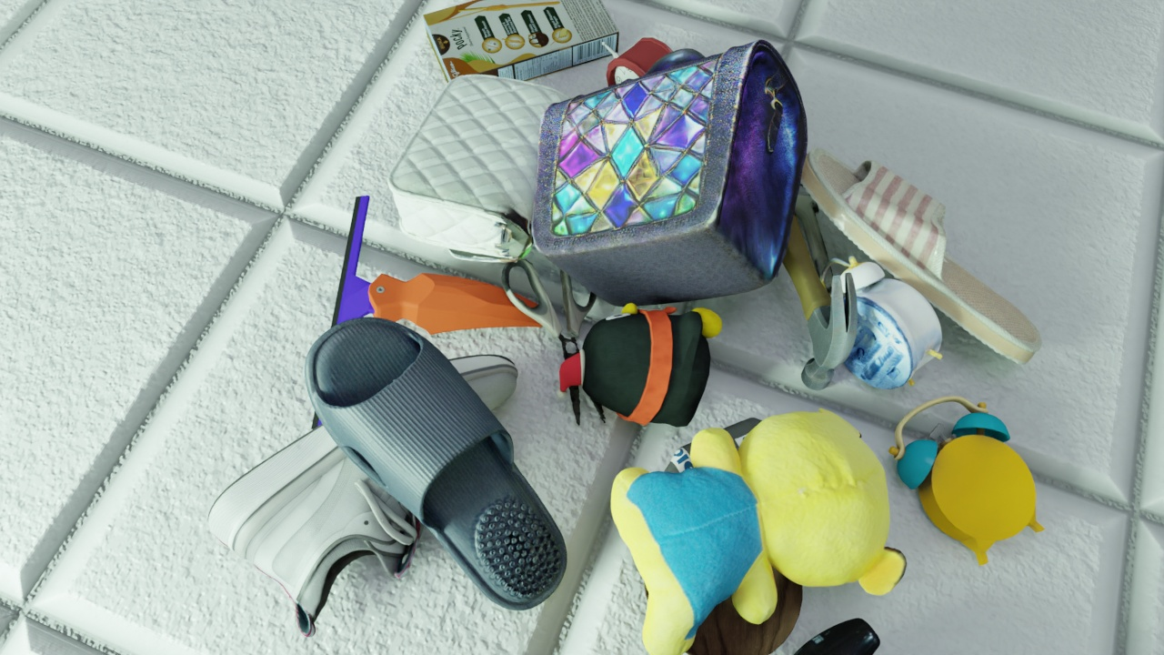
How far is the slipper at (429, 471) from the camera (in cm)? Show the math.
Opposite edges: (323, 333), (563, 573)
True size across the line of sight: about 24.4 cm
Size in pixels = sqrt((563 - 323)^2 + (573 - 333)^2) = 339 px
Focal length: about 830 px
Depth = focal length * true size / size in pixels = 830 * 24.4 / 339 = 59.7 cm
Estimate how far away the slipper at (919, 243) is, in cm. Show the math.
Opposite edges: (806, 161), (1040, 340)
True size across the line of sight: about 25.9 cm
Size in pixels = sqrt((1040 - 806)^2 + (340 - 161)^2) = 295 px
Depth = focal length * true size / size in pixels = 830 * 25.9 / 295 = 72.9 cm
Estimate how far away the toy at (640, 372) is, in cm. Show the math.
Opposite edges: (560, 365), (710, 365)
True size across the line of sight: about 12.4 cm
Size in pixels = 710 - 560 = 150 px
Depth = focal length * true size / size in pixels = 830 * 12.4 / 150 = 68.6 cm
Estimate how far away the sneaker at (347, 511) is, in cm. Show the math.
Opposite edges: (238, 554), (516, 367)
True size across the line of sight: about 26.4 cm
Size in pixels = sqrt((516 - 238)^2 + (554 - 367)^2) = 335 px
Depth = focal length * true size / size in pixels = 830 * 26.4 / 335 = 65.4 cm
